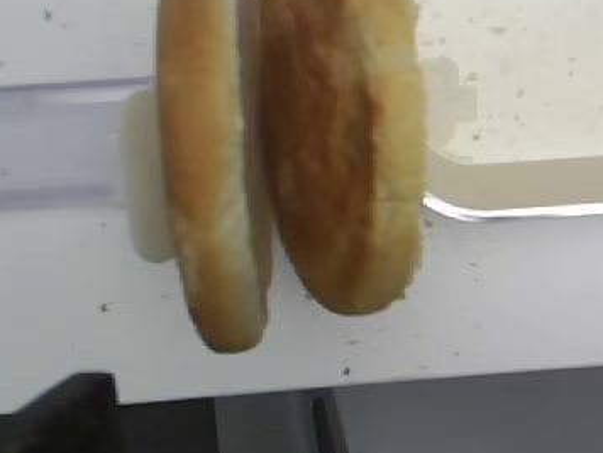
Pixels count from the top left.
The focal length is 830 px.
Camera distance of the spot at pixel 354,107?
6.5 inches

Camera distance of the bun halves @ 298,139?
7.9 inches

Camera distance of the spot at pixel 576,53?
9.1 inches

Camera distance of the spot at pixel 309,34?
7.1 inches

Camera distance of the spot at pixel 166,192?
6.1 inches

